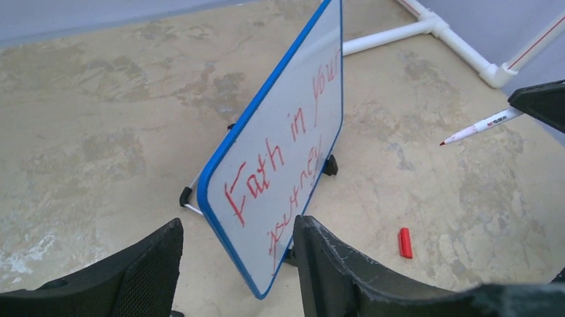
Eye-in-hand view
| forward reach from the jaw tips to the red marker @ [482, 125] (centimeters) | 14 |
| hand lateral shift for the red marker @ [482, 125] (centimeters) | 21 to the right |
